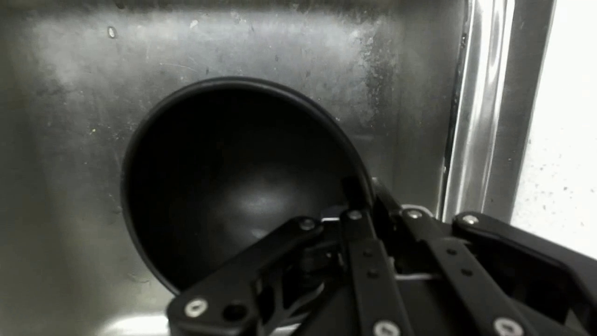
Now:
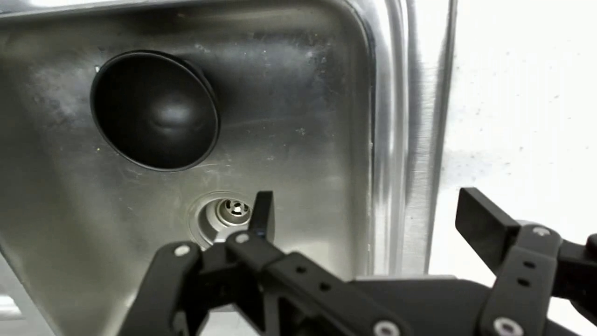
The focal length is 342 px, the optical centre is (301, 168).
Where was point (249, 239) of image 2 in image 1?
on the gripper
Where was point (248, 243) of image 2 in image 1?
on the gripper
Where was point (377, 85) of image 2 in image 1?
[476, 43]
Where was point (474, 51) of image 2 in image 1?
[580, 12]
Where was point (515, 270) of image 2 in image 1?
on the gripper
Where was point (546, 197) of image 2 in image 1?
out of view
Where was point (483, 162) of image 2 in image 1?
[574, 142]
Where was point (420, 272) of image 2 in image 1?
hidden
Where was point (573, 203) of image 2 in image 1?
out of view
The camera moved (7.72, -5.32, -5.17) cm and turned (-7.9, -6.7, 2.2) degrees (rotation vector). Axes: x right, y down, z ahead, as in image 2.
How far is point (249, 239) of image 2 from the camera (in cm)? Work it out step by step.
Match in image 1: it moves with the camera, so can't triangulate
Depth ≈ 11.6 cm
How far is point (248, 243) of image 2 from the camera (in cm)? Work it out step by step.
Match in image 1: it moves with the camera, so can't triangulate
Depth ≈ 11.3 cm
